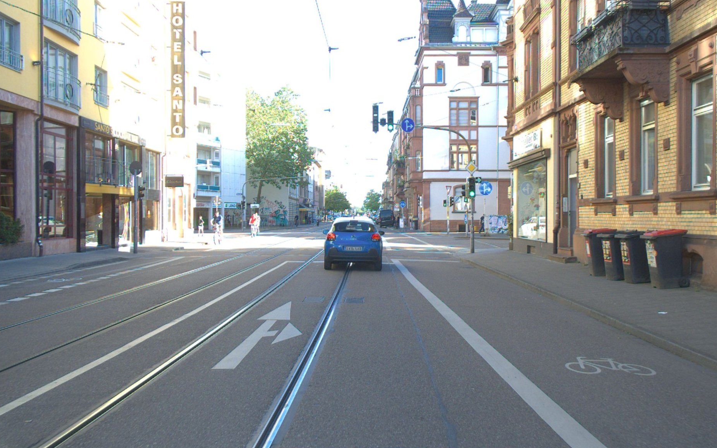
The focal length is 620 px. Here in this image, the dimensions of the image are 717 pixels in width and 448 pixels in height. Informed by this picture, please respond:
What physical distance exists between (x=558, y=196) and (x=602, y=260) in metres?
5.58

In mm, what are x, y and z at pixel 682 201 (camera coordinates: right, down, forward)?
(6496, -433, 12435)

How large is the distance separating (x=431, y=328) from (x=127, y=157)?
2659 cm

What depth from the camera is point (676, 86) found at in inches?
497

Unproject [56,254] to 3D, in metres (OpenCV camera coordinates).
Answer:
(-11.07, 1.05, 23.02)

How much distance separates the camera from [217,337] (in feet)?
26.7

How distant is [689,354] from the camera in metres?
7.23

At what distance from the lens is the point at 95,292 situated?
1291 cm

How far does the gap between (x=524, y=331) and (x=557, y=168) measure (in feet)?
41.7

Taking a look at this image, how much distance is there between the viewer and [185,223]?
40656 millimetres

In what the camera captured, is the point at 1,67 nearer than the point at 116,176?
Yes

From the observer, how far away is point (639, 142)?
14.6 meters

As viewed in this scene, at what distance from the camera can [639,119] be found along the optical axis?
14.6m

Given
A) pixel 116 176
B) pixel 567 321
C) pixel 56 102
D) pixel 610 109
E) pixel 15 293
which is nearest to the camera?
pixel 567 321

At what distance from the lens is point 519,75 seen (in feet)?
81.2

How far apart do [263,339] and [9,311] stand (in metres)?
5.32

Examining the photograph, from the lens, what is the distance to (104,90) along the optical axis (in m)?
28.1

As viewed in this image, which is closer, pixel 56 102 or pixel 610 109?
pixel 610 109

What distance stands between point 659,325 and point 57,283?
519 inches

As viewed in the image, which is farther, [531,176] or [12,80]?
[531,176]

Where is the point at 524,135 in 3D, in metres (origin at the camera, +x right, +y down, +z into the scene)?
(6.31, -3.22, 23.66)

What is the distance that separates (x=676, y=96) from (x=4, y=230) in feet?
64.9

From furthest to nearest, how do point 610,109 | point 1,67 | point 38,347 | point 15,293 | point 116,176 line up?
point 116,176 → point 1,67 → point 610,109 → point 15,293 → point 38,347
